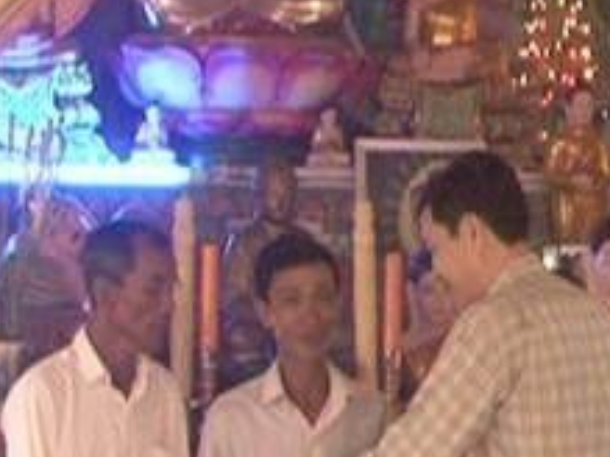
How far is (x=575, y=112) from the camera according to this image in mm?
6626

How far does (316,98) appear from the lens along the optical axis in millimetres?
7263

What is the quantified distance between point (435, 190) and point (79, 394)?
0.79 meters

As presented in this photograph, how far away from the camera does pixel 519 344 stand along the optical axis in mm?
4015

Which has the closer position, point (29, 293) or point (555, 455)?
point (555, 455)

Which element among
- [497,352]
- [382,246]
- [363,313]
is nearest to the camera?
[497,352]

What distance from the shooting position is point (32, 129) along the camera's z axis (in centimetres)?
684

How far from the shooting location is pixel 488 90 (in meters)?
7.21

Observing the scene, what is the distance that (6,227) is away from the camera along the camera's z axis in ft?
20.9

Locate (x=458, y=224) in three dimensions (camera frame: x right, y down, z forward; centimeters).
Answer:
(28, -1, 413)

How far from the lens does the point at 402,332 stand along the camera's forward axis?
19.9 ft

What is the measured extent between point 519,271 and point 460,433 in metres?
0.32

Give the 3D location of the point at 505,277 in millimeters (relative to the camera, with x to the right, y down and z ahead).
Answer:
(363, 88, 4125)

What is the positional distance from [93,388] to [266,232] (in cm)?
192

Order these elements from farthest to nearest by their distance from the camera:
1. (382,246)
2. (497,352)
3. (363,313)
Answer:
(382,246), (363,313), (497,352)

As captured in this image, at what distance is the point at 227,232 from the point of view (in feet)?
21.9

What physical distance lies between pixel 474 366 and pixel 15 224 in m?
2.63

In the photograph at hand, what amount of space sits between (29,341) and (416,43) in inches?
80.3

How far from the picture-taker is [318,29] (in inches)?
292

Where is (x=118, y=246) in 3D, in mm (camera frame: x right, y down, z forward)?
(-350, 34, 4307)

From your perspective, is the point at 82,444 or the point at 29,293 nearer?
the point at 82,444

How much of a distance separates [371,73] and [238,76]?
0.48m
